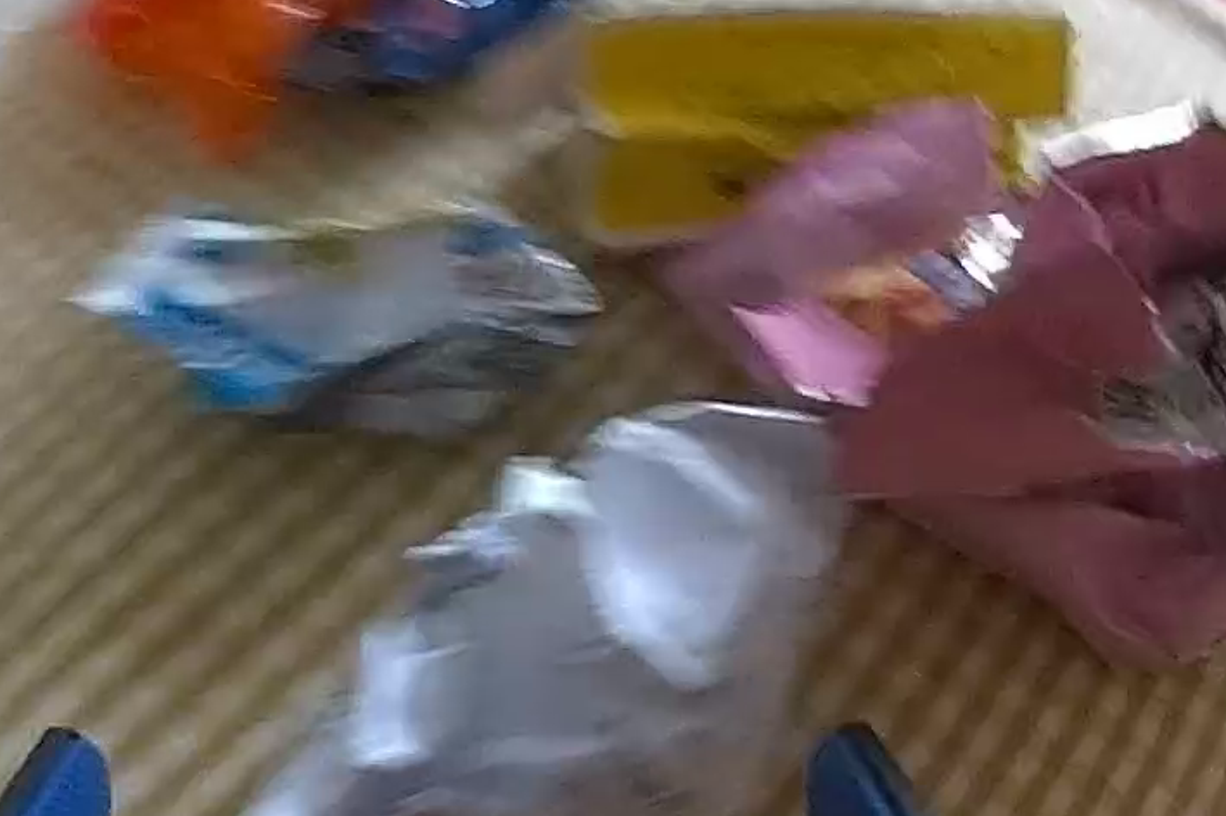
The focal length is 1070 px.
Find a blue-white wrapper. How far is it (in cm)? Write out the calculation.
Location: (334, 327)
Opposite edges: (117, 329), (594, 317)
Size in the image = √((594 - 117)² + (329 - 317)²) = 477 px
Actual size ≈ 8.9 cm
Depth = focal length · actual size / size in the image = 1070 · 8.9 / 477 = 20.0 cm
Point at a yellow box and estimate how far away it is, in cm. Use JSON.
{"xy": [817, 83], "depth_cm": 20.3}
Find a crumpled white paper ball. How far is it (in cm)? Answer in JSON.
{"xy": [592, 654], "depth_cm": 14.0}
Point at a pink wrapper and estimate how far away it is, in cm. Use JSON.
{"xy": [1074, 377], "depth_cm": 13.9}
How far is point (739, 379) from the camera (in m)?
0.221
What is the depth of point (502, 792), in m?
0.140
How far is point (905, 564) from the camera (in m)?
0.200
